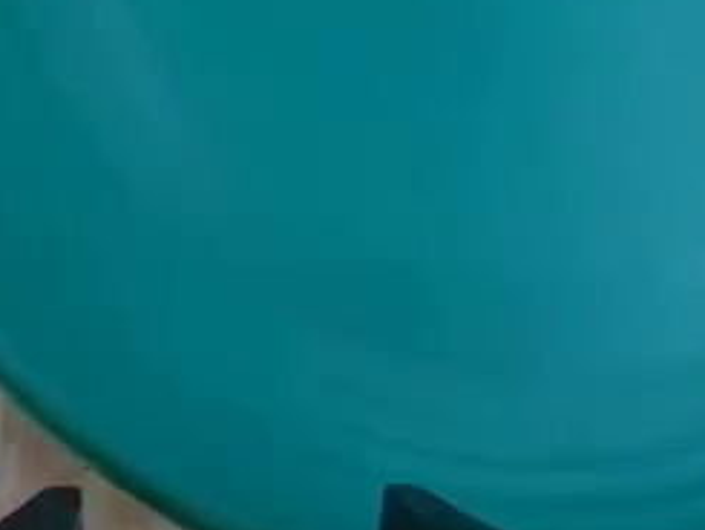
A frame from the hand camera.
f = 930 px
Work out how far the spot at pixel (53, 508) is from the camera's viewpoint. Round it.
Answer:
4in
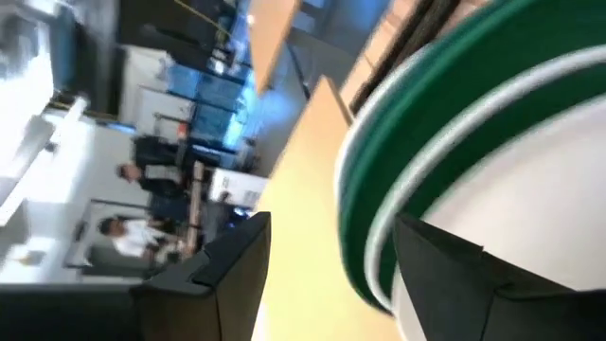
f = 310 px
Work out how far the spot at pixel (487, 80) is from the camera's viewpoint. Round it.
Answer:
6in
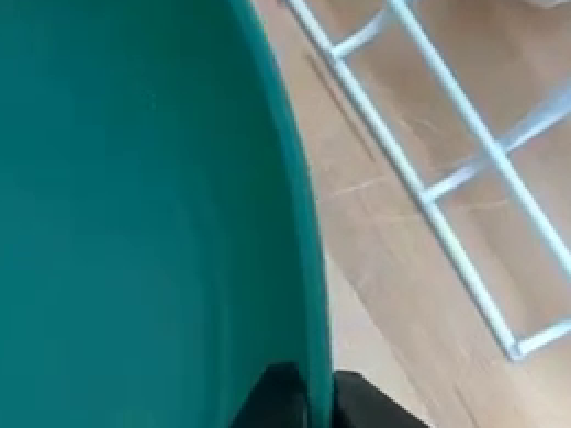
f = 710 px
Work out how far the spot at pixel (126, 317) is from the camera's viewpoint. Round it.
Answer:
5in
